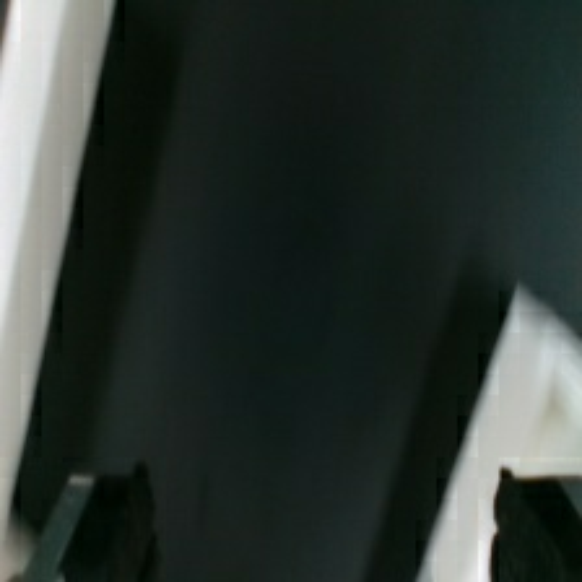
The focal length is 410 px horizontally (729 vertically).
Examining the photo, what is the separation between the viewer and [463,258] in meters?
0.178

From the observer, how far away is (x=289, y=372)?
19.0cm

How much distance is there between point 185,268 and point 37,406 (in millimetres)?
88

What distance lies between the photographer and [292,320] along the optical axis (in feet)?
0.617

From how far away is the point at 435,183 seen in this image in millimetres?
176

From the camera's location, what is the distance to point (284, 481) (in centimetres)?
19.5

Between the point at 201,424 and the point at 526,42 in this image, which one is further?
the point at 201,424

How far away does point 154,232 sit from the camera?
0.192 meters

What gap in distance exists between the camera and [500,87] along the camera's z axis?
170 mm

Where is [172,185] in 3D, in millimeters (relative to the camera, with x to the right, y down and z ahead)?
(-56, -26, 189)

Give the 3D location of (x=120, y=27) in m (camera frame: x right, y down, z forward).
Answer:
(-0.078, -0.066, 0.185)

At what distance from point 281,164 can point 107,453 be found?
118 millimetres

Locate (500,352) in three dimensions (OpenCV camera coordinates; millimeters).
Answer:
(88, 16, 177)

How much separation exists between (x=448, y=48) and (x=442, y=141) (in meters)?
0.021

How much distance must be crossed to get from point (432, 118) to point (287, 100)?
0.204 feet

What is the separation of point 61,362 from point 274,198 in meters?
0.115

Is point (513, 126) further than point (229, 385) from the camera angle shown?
No

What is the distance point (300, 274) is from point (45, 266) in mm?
117

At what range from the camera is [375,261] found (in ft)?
0.597

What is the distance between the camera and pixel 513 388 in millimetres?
175
